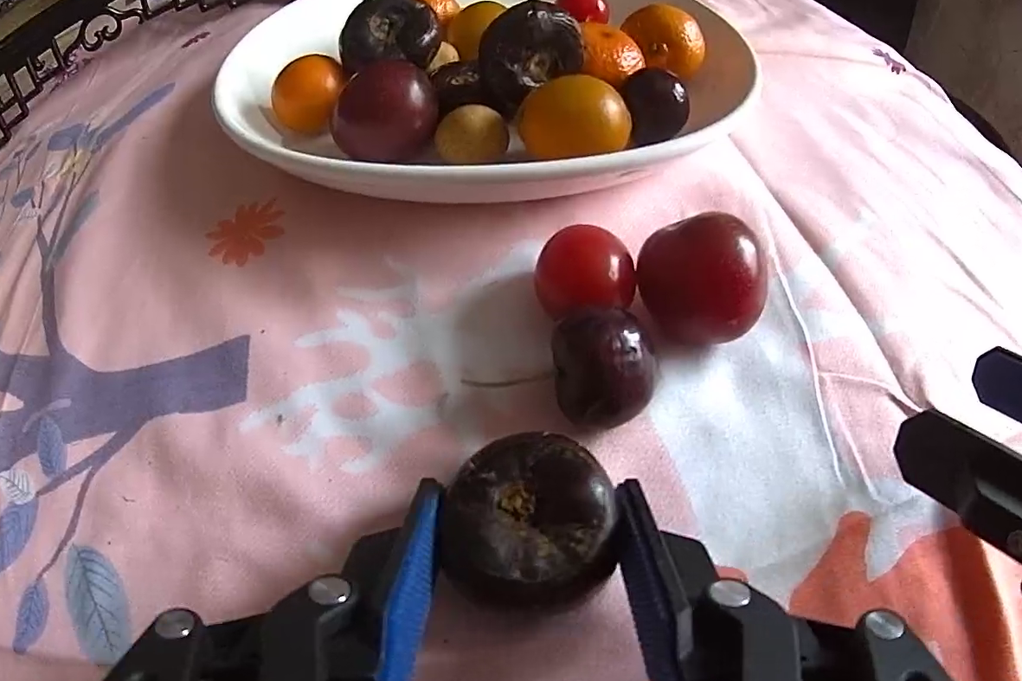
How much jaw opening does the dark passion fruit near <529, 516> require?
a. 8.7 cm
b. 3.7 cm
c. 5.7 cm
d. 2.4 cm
b.
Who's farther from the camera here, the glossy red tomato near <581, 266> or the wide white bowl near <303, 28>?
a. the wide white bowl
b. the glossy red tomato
a.
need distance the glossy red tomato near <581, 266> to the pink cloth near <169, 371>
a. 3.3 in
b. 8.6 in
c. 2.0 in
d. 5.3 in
d.
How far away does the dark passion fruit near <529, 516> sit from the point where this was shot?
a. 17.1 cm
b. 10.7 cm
b.
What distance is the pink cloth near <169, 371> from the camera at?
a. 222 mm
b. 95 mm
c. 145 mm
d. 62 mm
c.
